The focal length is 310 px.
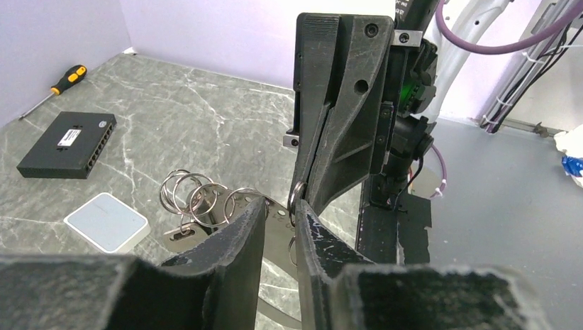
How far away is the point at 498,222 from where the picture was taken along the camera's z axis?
552 mm

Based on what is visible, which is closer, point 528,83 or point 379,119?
point 379,119

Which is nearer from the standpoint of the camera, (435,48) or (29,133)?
(435,48)

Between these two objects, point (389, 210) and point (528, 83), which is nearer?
point (389, 210)

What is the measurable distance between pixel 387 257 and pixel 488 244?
190 mm

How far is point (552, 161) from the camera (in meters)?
0.706

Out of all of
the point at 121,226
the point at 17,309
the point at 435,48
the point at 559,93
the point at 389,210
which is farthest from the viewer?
the point at 559,93

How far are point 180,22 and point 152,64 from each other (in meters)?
0.136

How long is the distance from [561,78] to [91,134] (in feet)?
3.514

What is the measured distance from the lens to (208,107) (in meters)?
0.710

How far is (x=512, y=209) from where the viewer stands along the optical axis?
1.902 ft

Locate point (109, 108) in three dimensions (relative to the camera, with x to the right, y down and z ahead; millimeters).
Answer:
(-399, -124, 670)

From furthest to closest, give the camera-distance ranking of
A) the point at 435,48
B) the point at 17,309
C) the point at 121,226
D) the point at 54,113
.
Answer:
1. the point at 54,113
2. the point at 121,226
3. the point at 435,48
4. the point at 17,309

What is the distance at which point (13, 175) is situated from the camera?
515mm

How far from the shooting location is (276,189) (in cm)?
55.6

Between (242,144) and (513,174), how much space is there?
585 millimetres

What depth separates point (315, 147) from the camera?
0.539ft

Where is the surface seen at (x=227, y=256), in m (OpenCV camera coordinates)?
(-0.016, 0.024, 0.078)

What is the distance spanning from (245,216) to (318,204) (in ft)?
0.184

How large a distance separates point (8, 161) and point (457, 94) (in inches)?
37.69

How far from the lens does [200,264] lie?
7.2cm

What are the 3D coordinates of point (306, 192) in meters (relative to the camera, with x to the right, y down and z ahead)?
(0.008, 0.014, 0.156)

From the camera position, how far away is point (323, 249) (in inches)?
3.32
